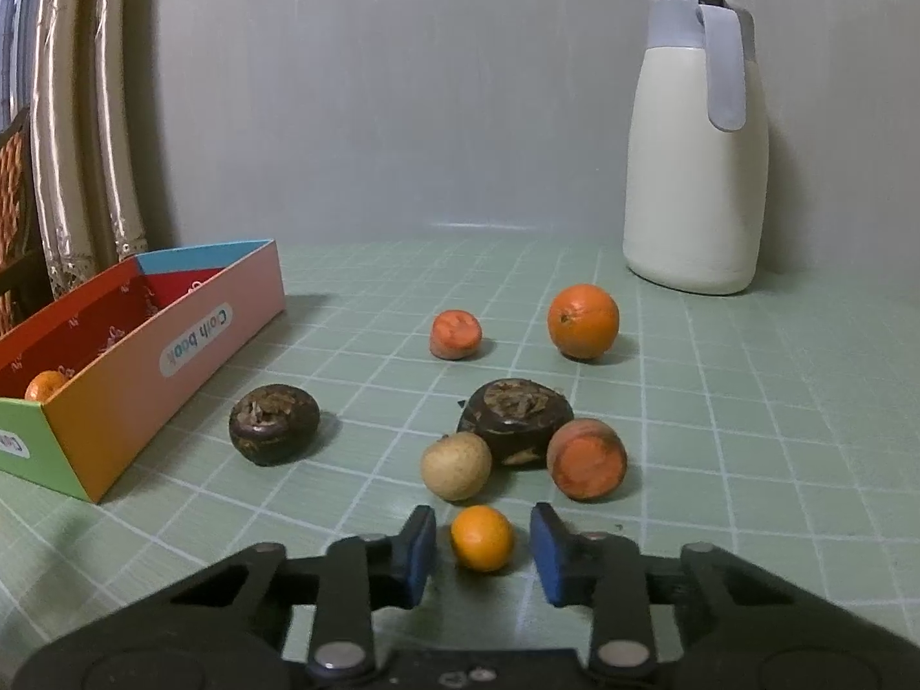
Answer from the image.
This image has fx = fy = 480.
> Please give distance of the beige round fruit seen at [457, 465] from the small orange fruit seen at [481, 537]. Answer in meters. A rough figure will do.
0.03 meters
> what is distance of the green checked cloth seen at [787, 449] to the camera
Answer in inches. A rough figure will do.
8 inches
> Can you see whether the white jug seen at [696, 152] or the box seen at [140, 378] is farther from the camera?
the white jug
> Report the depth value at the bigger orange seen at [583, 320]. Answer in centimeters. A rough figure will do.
26 centimeters
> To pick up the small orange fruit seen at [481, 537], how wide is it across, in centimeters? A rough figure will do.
2 centimeters
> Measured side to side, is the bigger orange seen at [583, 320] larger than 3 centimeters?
yes
